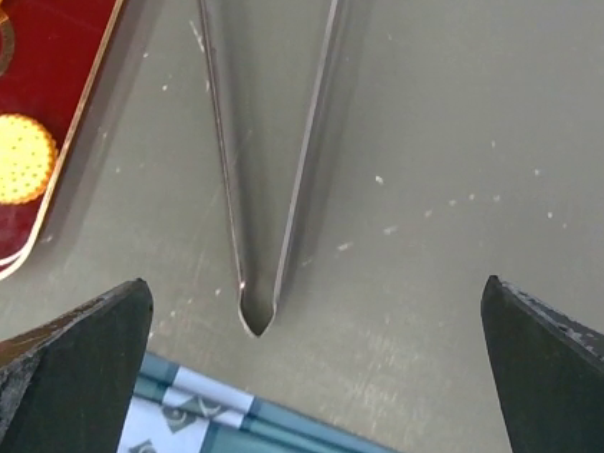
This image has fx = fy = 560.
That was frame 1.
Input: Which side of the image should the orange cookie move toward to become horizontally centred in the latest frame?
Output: right
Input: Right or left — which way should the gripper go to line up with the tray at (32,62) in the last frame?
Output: left
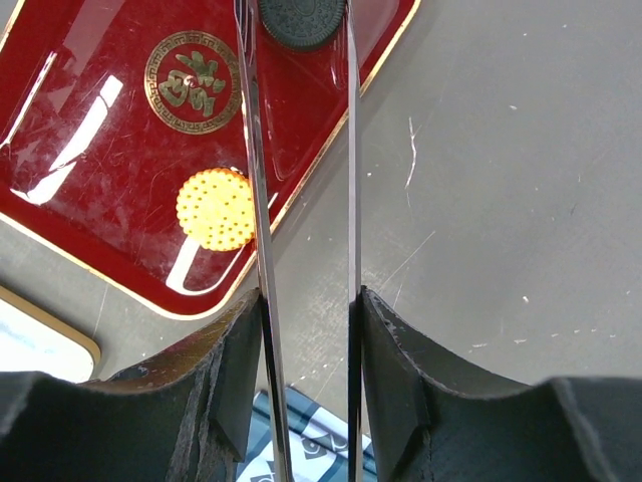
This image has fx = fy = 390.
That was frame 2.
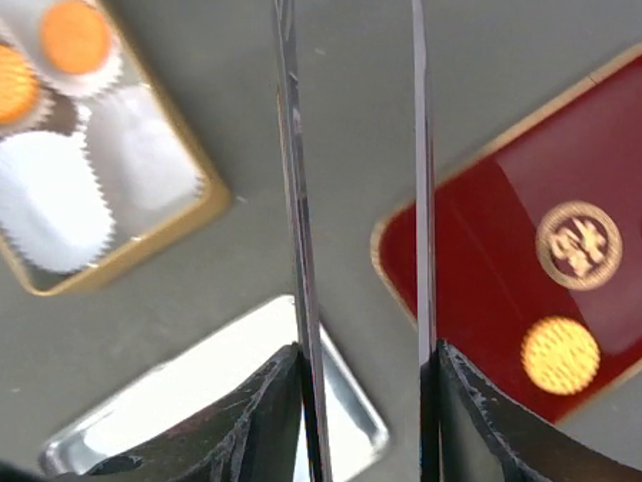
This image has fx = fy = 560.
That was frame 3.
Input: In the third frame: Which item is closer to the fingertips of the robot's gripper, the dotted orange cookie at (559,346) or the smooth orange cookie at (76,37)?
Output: dotted orange cookie
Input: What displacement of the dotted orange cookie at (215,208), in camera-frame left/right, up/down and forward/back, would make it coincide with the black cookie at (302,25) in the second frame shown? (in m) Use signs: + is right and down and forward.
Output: [0.05, -0.09, -0.02]
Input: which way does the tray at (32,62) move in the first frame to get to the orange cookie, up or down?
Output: down
